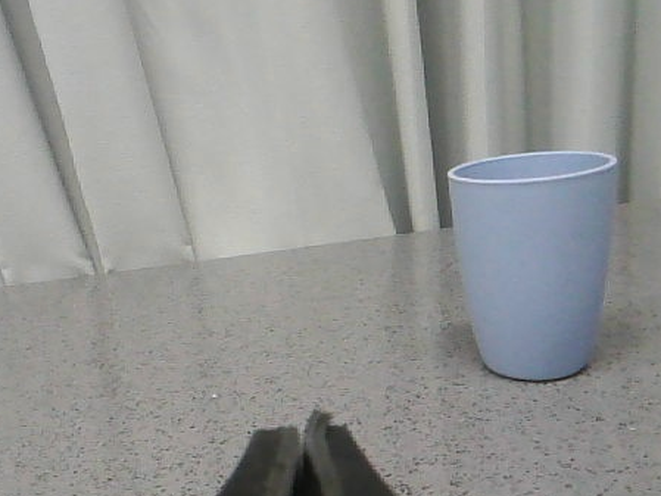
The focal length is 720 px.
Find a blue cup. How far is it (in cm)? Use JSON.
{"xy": [535, 214], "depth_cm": 32.4}
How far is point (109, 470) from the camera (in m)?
0.337
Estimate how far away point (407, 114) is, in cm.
66.6
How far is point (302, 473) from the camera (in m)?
0.108
